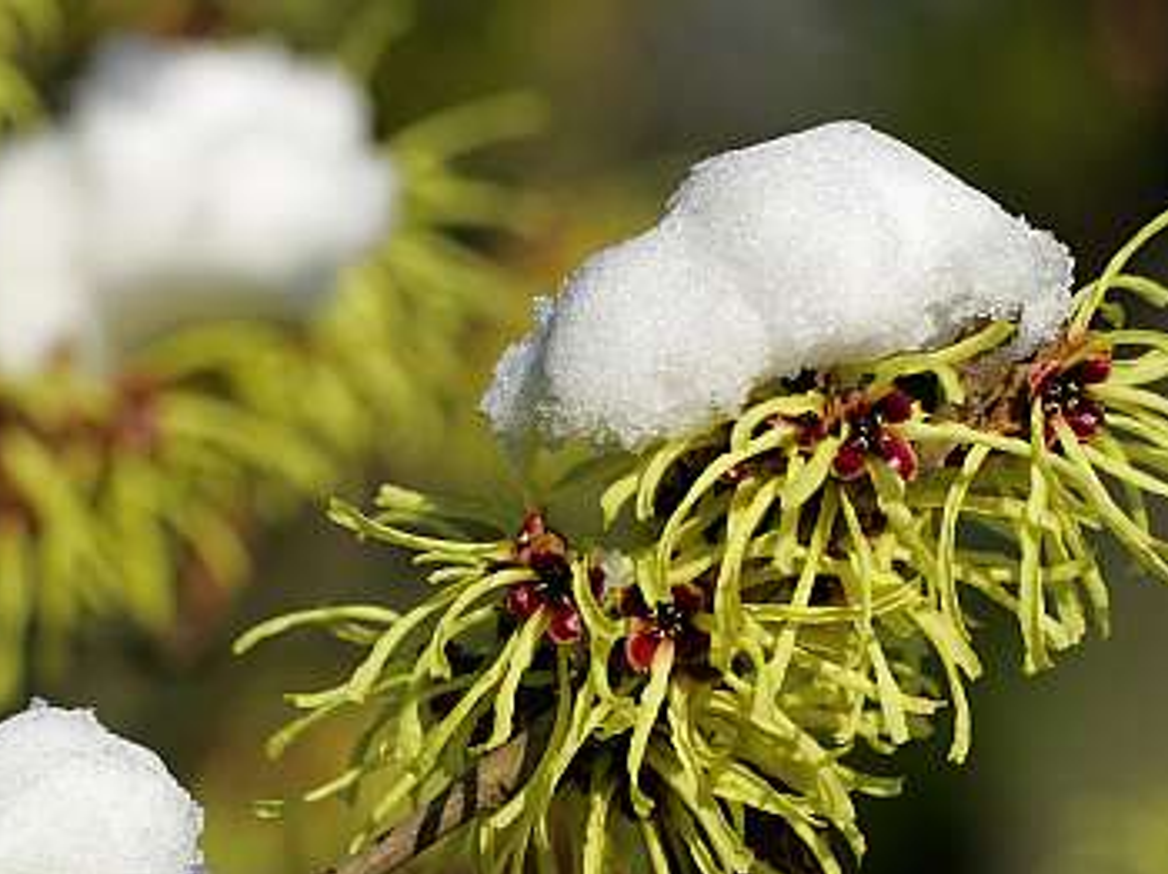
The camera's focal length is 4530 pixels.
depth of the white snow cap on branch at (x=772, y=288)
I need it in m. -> Roughly 0.300 meters from the viewpoint.
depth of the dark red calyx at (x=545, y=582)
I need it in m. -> Roughly 0.306 meters from the viewpoint.
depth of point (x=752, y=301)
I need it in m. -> Roughly 0.301 meters from the viewpoint.
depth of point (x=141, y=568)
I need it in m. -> Roughly 0.456 meters from the viewpoint.
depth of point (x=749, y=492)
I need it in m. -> Roughly 0.299 meters from the viewpoint.
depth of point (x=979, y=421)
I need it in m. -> Roughly 0.300 meters from the viewpoint.
